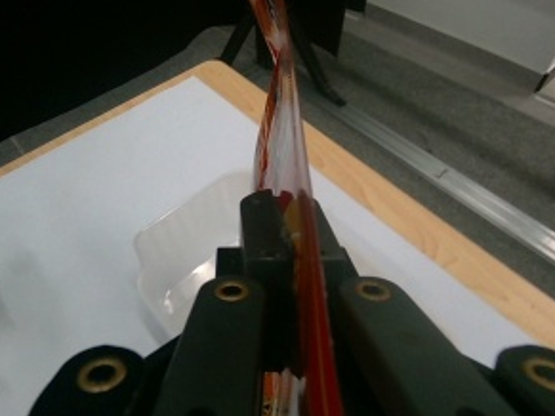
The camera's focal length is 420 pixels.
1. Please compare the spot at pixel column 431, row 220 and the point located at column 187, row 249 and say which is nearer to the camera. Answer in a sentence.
The nearer one is the point located at column 187, row 249.
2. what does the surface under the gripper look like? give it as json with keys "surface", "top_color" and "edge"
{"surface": "table", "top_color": "white", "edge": "light wood"}
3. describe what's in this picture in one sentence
a black gripper is holding a shiny red and clear plastic package above a white table with a wooden edge, with a clear plastic container sitting behind it.
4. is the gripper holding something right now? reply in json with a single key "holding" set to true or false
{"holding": true}
